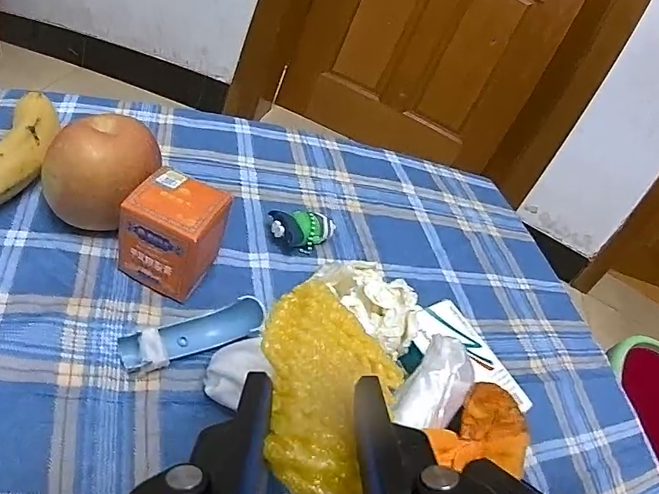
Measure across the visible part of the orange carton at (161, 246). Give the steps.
True span ≈ 6.0 cm
Opposite edges: (145, 284), (190, 179)
Apparent span = √((190 - 145)² + (284 - 179)²) = 114 px
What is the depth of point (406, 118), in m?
1.537
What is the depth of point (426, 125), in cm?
153.4
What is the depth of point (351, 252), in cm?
32.9
